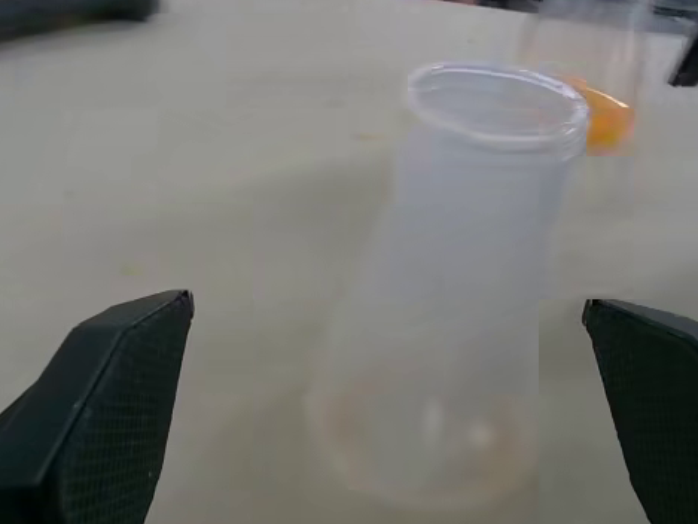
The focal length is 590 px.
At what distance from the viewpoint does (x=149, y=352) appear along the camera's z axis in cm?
8.0

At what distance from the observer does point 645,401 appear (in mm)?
85

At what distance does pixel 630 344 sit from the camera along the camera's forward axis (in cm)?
9.1

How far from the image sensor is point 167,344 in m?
0.09

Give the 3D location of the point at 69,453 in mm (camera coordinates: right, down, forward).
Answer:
(-28, 20, 59)

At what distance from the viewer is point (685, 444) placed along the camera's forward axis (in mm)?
73

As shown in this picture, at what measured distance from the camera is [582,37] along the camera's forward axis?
1.186 feet

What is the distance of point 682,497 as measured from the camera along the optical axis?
0.240 feet

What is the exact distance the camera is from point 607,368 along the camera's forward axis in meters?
0.10

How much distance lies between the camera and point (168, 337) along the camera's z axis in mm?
90

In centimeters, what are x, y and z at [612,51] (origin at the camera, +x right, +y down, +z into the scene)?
(16.2, -13.0, 36.3)

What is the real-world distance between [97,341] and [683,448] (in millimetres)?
76

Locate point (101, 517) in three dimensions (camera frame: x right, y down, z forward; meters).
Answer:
(-0.027, 0.028, 0.064)
